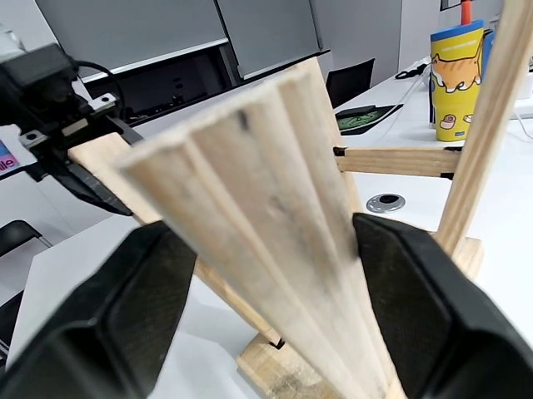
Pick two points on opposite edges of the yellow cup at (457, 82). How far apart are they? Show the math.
True size ≈ 20.6 cm
Endpoints: (457, 27), (457, 140)
Size in pixels = 140 - 27 = 113 px
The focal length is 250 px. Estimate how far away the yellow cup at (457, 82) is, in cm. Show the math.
Depth = focal length · true size / size in pixels = 250 · 20.6 / 113 = 45.6 cm
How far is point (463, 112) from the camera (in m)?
0.500
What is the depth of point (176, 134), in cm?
5.5
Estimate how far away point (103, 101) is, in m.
0.205
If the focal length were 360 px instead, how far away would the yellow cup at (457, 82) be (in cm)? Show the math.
Depth = focal length · true size / size in pixels = 360 · 20.6 / 113 = 65.6 cm
